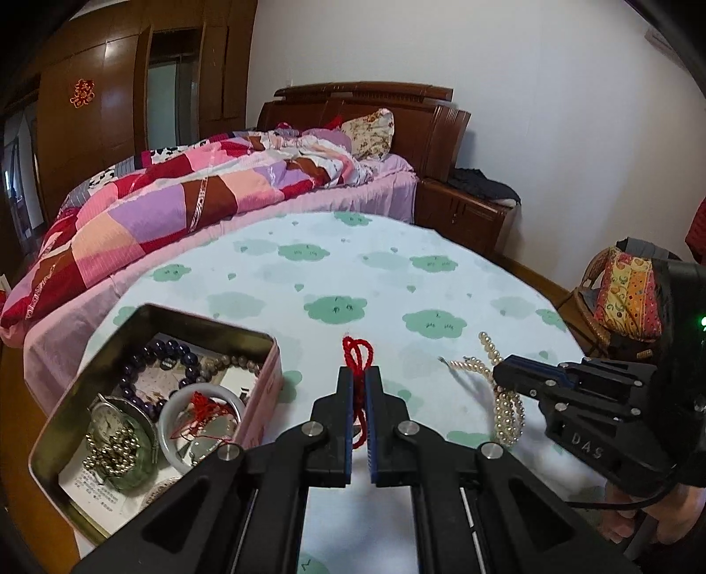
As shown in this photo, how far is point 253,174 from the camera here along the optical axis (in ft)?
2.94

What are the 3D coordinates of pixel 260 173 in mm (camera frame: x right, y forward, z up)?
(-368, 920, 508)

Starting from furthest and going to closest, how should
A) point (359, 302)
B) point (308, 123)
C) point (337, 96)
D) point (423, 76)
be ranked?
point (308, 123) → point (337, 96) → point (423, 76) → point (359, 302)

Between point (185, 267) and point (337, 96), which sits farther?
point (337, 96)

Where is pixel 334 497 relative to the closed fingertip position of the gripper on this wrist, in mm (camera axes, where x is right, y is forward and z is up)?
(-14, 14, -92)

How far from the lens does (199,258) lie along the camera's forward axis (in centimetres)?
33.3

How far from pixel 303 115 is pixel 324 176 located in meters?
1.33

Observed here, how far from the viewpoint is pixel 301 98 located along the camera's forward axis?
187.1cm

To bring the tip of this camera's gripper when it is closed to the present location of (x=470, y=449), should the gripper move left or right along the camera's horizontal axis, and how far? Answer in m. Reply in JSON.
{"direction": "right", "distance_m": 0.036}

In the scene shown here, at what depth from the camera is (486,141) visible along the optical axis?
4.338 feet

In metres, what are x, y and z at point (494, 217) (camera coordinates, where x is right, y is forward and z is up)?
(0.703, 1.199, 0.438)

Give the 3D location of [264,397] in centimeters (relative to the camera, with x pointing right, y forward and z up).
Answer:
(-6.2, 16.9, -6.3)

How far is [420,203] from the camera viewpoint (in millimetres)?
1450

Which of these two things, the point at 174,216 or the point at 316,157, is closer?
the point at 174,216

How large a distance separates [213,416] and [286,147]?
1486mm

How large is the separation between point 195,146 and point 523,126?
7.279 ft

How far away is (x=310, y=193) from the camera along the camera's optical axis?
1.05m

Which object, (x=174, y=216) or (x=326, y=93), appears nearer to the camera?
(x=174, y=216)

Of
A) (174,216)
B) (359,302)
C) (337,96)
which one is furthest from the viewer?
(337,96)

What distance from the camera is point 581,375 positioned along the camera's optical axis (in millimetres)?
135

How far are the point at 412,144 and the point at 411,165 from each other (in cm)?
14.1

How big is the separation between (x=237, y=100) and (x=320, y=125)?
172.1cm

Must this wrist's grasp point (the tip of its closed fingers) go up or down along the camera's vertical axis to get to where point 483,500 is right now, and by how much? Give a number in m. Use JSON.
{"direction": "down", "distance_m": 0.018}

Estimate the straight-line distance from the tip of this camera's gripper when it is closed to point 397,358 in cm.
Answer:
12.2

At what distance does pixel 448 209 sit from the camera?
1356mm

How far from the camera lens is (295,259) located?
13.84 inches

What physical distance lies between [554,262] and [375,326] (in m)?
1.70
